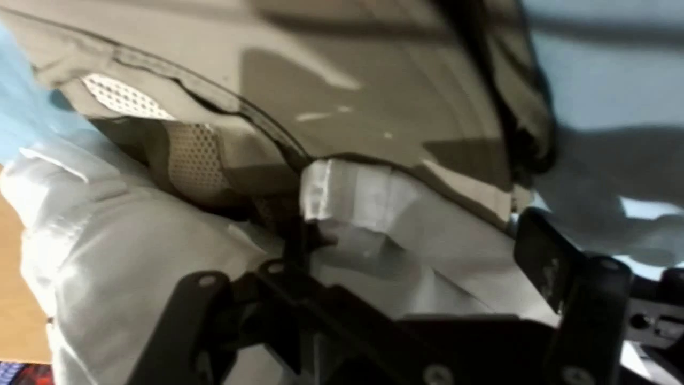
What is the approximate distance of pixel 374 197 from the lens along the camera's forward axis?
0.141 meters

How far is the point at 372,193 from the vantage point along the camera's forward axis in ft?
0.462

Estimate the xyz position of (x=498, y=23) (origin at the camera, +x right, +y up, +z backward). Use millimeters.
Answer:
(31, 34, -79)

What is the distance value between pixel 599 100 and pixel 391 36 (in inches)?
1.89

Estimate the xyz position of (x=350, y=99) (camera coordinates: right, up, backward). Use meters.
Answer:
(0.002, 0.027, -0.111)

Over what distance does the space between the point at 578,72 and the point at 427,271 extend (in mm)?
91

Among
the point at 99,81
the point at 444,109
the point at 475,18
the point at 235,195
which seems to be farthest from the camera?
the point at 235,195

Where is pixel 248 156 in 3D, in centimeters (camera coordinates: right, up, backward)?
(-3.8, 1.5, -15.8)

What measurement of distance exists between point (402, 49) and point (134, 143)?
0.160 metres

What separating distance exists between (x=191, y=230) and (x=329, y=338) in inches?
4.11

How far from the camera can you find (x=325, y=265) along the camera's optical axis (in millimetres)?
152

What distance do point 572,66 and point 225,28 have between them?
79 mm

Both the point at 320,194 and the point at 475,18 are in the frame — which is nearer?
the point at 475,18

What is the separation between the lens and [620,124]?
0.295ft

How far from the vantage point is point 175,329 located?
9.0cm

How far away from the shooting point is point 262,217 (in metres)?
0.182

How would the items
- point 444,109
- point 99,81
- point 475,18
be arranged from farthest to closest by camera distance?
1. point 99,81
2. point 444,109
3. point 475,18

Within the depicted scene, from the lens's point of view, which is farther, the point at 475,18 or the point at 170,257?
the point at 170,257

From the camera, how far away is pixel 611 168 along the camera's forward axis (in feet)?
0.338

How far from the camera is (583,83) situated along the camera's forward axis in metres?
0.085

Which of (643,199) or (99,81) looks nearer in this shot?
(643,199)

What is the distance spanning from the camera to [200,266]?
0.157 m
